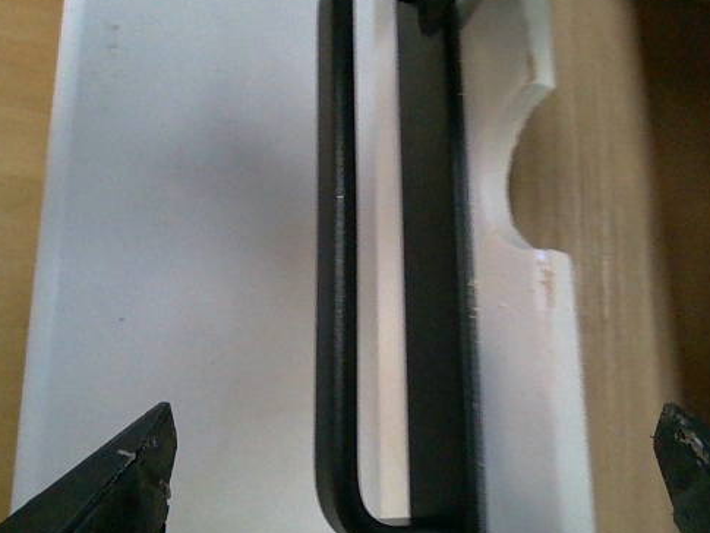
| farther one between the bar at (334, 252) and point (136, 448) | bar at (334, 252) |
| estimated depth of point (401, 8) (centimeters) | 18.4 |
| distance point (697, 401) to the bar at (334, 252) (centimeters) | 17.7 |
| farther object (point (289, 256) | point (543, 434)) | point (289, 256) |
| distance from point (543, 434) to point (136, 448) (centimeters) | 7.8 |
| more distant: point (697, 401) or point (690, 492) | point (697, 401) |
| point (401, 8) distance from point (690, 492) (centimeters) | 15.4 |
